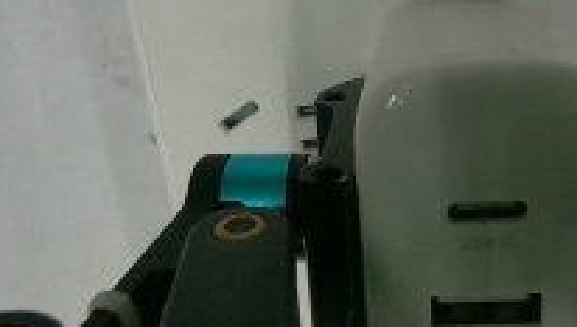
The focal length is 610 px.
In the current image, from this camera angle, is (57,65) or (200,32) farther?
(57,65)

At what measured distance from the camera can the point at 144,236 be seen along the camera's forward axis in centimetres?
15.8

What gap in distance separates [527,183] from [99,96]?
0.344 feet

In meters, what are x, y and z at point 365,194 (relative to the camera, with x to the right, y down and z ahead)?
(0.010, 0.004, 0.076)

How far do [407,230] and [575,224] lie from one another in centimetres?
2.1

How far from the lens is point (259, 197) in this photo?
8.8 centimetres

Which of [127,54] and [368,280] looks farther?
[127,54]

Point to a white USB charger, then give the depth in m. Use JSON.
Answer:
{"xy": [485, 247], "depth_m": 0.075}

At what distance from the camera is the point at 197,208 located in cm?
8.8

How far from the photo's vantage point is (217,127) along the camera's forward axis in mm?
116

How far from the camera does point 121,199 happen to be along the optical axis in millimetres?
155

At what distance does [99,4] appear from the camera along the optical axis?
0.138 meters

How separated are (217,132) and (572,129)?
6.7cm

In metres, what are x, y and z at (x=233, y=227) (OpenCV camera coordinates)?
(-0.006, 0.008, 0.079)

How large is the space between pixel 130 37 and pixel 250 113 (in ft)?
0.139

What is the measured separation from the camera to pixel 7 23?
0.143 metres

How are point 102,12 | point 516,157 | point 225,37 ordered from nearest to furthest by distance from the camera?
1. point 516,157
2. point 225,37
3. point 102,12

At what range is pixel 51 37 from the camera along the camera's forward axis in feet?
0.468
